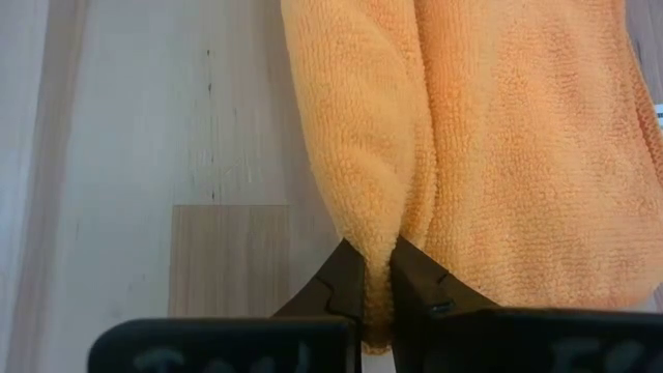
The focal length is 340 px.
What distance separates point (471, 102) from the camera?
0.418 feet

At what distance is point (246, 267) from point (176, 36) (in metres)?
0.09

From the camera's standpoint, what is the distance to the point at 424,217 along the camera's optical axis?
112 millimetres

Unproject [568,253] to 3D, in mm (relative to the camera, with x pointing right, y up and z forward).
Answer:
(88, -24, 125)

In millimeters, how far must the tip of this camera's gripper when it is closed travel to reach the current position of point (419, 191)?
26

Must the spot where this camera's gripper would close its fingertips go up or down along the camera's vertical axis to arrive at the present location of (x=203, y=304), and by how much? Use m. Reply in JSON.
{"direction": "down", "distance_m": 0.021}

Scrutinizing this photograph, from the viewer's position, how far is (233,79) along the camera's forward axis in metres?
0.13

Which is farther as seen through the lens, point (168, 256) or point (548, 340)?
point (168, 256)

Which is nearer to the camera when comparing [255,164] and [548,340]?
[548,340]

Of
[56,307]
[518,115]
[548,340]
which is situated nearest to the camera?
[548,340]

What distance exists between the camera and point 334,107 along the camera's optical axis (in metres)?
0.11

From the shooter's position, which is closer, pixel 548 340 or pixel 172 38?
pixel 548 340

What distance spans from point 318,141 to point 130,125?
0.232ft

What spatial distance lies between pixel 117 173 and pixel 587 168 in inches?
6.94

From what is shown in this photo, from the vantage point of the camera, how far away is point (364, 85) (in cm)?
10.8

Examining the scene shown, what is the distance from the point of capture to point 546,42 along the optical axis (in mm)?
141

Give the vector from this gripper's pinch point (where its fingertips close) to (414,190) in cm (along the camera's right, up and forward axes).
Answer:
(1.7, 1.8, 0.4)

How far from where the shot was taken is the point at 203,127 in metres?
0.12

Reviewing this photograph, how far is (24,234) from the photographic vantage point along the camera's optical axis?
110 mm

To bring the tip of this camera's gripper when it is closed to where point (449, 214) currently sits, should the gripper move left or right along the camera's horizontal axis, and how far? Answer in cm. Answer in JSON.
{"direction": "right", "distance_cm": 3.0}

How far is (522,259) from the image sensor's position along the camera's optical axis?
0.403 ft

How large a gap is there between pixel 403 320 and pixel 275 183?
0.210ft

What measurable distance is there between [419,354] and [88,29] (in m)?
0.15

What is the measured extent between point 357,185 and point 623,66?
134 mm

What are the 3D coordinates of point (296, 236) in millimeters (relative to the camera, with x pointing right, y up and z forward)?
(-12, -17, 116)

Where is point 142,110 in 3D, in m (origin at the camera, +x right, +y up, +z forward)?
(-0.069, 0.028, 0.122)

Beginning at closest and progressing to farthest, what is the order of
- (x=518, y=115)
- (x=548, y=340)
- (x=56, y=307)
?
1. (x=548, y=340)
2. (x=56, y=307)
3. (x=518, y=115)
